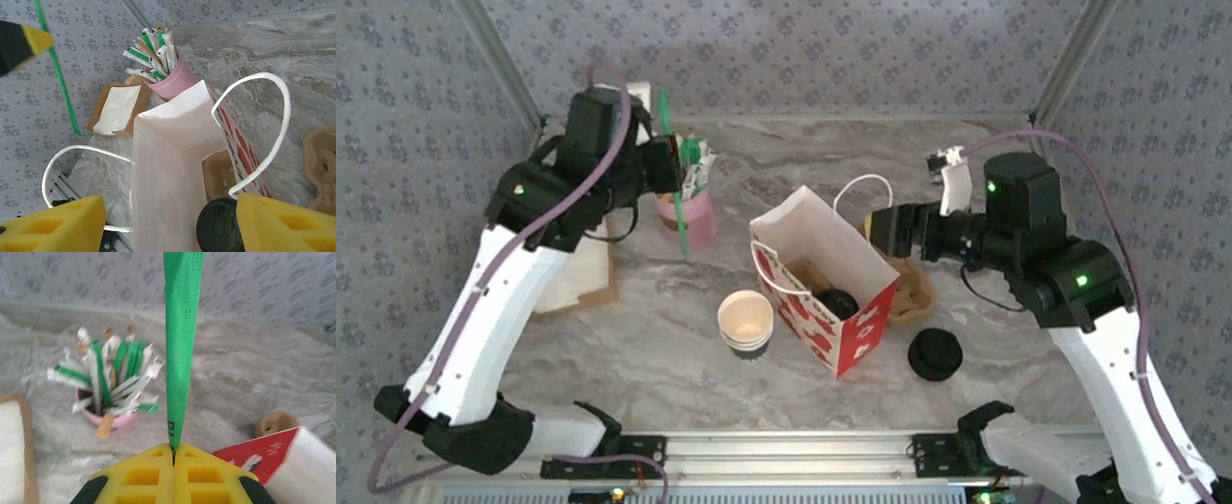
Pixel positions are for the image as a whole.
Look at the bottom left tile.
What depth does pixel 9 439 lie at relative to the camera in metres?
0.379

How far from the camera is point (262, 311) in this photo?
691 millimetres

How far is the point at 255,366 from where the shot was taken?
24.05 inches

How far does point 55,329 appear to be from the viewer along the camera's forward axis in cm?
52.3

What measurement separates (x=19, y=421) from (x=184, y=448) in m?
0.435

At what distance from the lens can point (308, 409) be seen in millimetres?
584

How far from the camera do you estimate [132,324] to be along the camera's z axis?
0.582 meters

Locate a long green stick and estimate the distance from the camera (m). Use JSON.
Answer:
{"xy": [180, 346], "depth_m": 0.070}

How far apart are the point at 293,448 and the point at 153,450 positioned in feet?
0.869

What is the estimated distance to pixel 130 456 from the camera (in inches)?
17.02

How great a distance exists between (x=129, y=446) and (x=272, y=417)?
329 millimetres

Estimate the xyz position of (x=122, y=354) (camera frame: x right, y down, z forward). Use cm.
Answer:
(-6.9, -3.5, 29.9)

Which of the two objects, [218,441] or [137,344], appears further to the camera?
[218,441]

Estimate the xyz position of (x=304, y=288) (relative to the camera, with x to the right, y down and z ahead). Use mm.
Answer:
(408, -273, 620)

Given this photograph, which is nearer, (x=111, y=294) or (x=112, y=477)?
(x=112, y=477)

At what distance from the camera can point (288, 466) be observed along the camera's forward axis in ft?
1.003

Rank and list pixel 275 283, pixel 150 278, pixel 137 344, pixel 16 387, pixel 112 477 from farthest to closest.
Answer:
pixel 275 283, pixel 150 278, pixel 16 387, pixel 137 344, pixel 112 477

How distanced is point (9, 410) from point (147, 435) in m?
0.278
